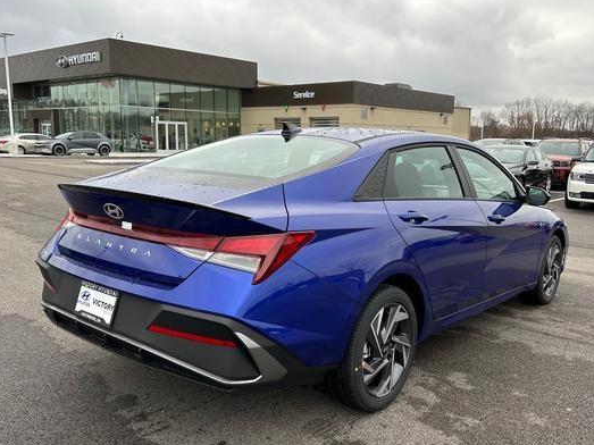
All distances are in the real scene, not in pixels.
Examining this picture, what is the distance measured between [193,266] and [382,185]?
4.26 ft

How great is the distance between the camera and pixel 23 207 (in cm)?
1120

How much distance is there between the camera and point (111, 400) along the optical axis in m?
3.24

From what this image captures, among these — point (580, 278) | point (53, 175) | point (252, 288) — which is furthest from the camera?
point (53, 175)

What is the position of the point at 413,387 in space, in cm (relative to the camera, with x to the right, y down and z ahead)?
(75, 105, 349)

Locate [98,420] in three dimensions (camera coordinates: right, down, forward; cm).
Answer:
(-108, 108, 300)

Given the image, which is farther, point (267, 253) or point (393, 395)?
point (393, 395)

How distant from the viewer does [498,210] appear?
422 centimetres

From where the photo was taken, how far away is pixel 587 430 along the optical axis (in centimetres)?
299

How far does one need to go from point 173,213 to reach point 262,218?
43 cm

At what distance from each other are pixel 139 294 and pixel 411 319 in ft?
5.31

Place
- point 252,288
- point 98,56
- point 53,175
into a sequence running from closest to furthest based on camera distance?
point 252,288, point 53,175, point 98,56

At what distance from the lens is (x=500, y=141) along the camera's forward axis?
1823cm

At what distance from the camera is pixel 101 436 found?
2846 millimetres

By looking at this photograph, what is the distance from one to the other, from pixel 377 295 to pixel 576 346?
2188 millimetres

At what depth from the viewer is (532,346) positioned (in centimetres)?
422

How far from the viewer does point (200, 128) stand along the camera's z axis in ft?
151

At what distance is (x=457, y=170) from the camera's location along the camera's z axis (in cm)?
401

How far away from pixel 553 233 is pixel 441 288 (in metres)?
2.25

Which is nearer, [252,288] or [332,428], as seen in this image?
[252,288]

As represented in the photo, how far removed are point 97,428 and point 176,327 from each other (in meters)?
0.89

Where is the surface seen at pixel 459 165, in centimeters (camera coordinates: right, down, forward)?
(120, -42, 405)

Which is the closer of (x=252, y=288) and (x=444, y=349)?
(x=252, y=288)
